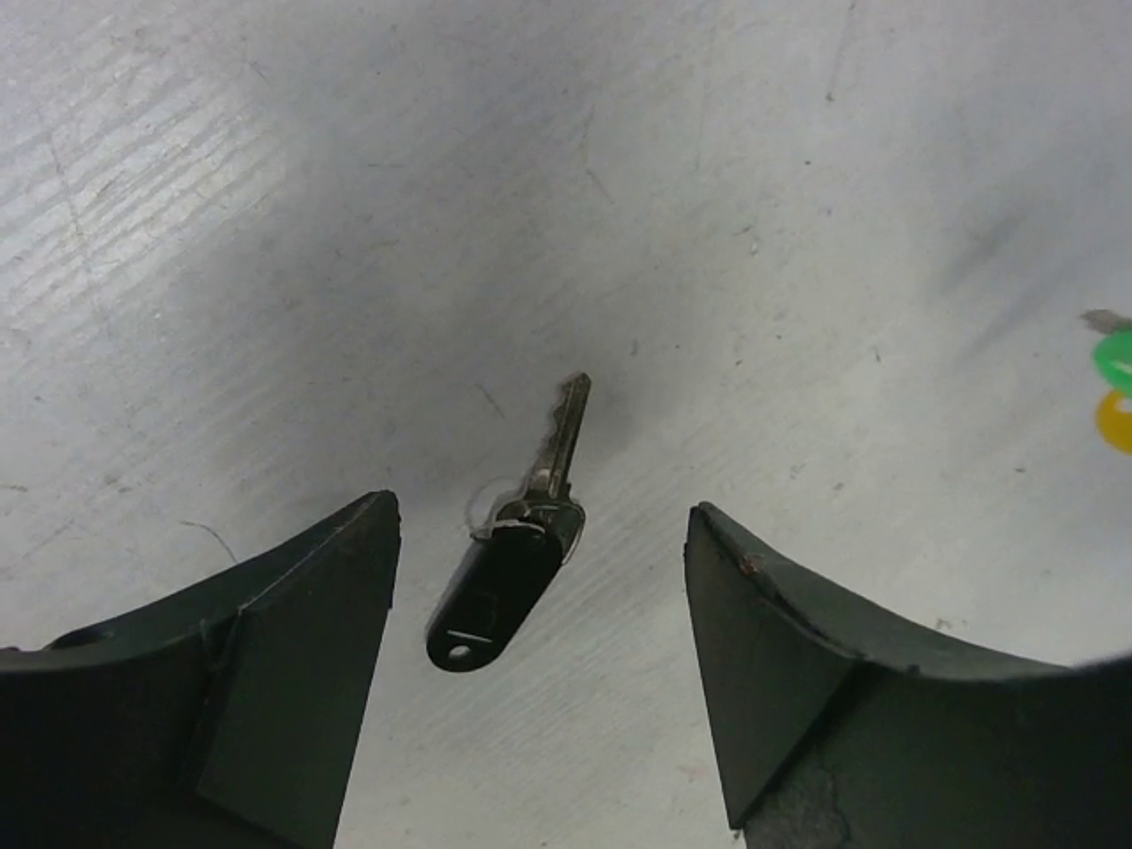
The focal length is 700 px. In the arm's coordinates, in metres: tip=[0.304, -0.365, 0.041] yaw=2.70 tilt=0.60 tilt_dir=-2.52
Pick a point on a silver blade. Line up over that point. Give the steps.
Silver blade: pixel (549, 476)
Going straight down, the gripper lands at: (515, 473)
Gap right in the picture ≈ 0.008 m
Gap up in the picture ≈ -0.002 m
Picture right, in the arm's axes = (cos(yaw), sin(yaw)) = (cos(2.70), sin(2.70)) = (-0.904, 0.427)
Picture up, in the arm's axes = (-sin(yaw), cos(yaw)) = (-0.427, -0.904)
Move = gap right × picture right + gap up × picture up = 0.008 × (-0.904, 0.427) + (-0.002) × (-0.427, -0.904) = (-0.006, 0.005) m
Target = tip + move = (0.304, -0.365) + (-0.006, 0.005) = (0.298, -0.360) m
Length of the move = √((-0.006)² + 0.005²) = 0.008 m
Already lined up (within 0.02 m)? 0.008 < 0.02, so yes
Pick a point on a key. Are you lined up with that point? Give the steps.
Key: pixel (520, 549)
Going straight down, the gripper lands at: (515, 473)
Gap right in the picture ≈ 0.000 m
Gap up in the picture ≈ -0.018 m
Picture right, in the arm's axes = (cos(yaw), sin(yaw)) = (cos(2.70), sin(2.70)) = (-0.904, 0.427)
Picture up, in the arm's axes = (-sin(yaw), cos(yaw)) = (-0.427, -0.904)
Move = gap right × picture right + gap up × picture up = 0.000 × (-0.904, 0.427) + (-0.018) × (-0.427, -0.904) = (0.008, 0.016) m
Target = tip + move = (0.304, -0.365) + (0.008, 0.016) = (0.312, -0.349) m
Length of the move = √(0.008² + 0.016²) = 0.018 m
Lined up (within 0.02 m)? 0.018 < 0.02, so yes
